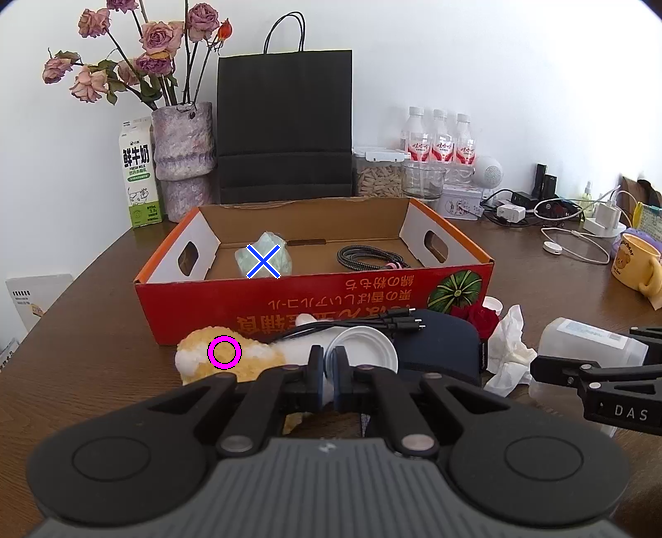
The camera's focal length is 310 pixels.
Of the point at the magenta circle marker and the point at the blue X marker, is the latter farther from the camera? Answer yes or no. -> yes
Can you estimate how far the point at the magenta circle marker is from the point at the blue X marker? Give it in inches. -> 5.9
